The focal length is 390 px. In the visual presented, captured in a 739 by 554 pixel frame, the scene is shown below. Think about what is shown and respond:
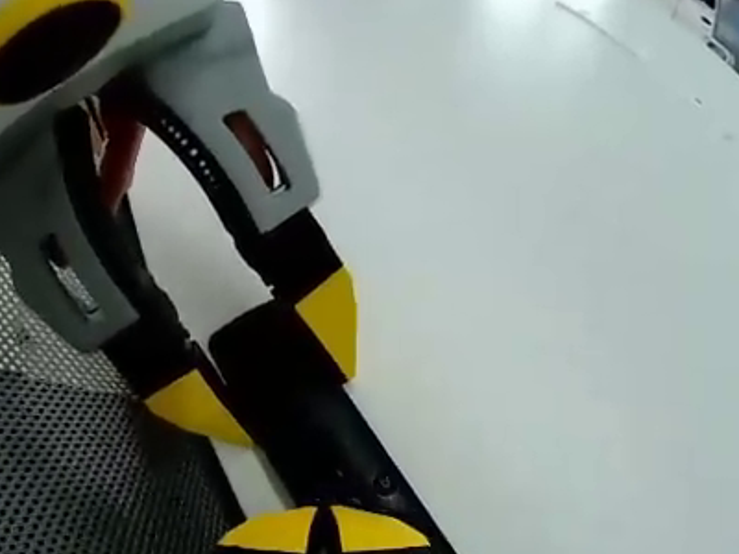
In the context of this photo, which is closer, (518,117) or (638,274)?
(638,274)

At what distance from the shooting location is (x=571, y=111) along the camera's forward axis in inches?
10.27

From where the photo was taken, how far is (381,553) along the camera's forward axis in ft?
0.247

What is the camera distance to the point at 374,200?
0.202 metres

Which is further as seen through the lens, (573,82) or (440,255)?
(573,82)

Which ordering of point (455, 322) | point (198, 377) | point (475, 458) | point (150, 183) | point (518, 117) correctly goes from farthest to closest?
point (518, 117)
point (150, 183)
point (455, 322)
point (475, 458)
point (198, 377)

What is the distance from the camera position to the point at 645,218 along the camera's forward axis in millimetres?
209

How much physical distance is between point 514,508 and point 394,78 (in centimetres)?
27.8

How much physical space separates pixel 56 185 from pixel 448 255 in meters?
0.162

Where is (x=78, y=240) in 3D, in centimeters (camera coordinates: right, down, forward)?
(-6.7, -1.1, 7.3)

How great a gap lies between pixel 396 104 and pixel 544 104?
119 mm

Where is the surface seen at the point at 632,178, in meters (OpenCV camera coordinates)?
(0.189, -0.077, 0.228)

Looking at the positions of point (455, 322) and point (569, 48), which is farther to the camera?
point (569, 48)

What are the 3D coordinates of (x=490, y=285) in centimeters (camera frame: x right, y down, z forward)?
(5.7, 0.3, 17.9)

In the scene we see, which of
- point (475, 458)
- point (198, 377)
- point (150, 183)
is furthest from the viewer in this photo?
point (150, 183)

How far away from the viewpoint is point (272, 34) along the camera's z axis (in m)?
0.313

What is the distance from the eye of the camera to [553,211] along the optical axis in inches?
8.06

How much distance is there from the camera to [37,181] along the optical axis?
5.9cm

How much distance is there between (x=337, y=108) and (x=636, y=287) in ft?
0.699

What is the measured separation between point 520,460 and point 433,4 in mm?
442

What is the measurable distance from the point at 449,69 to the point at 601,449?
0.914ft

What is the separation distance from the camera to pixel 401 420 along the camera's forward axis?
0.483 ft

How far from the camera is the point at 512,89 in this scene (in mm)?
268
